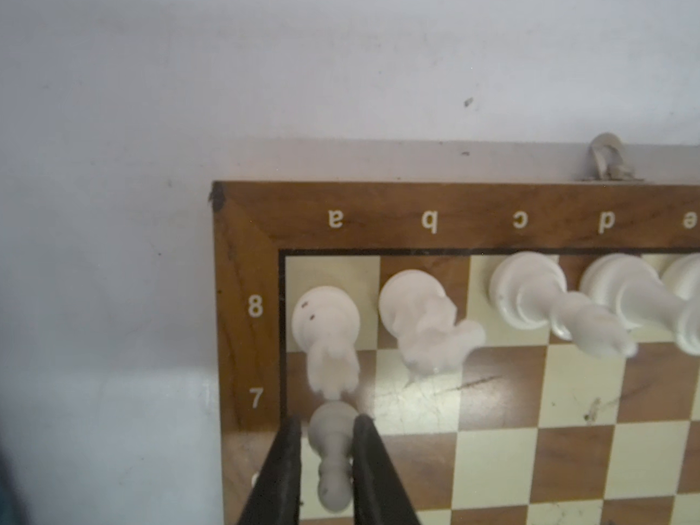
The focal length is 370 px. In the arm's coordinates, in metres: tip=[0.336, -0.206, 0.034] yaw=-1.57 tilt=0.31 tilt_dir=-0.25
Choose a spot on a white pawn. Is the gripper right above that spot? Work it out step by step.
White pawn: at (333, 444)
Spot straight below the gripper: (325, 442)
Error right in the picture ≈ 0.002 m
Error up in the picture ≈ 0.001 m
Picture right, in the arm's axes = (cos(yaw), sin(yaw)) = (cos(-1.57), sin(-1.57)) = (0.001, -1.000)
Picture up, in the arm's axes = (-sin(yaw), cos(yaw)) = (1.000, 0.001)
Move = error right × picture right + error up × picture up = 0.002 × (0.001, -1.000) + 0.001 × (1.000, 0.001) = (0.001, -0.002) m
Target = tip + move = (0.336, -0.206) + (0.001, -0.002) = (0.337, -0.208) m
Distance to move = √(0.001² + (-0.002)²) = 0.002 m
Lined up (within 0.02 m)? 0.002 < 0.02, so yes
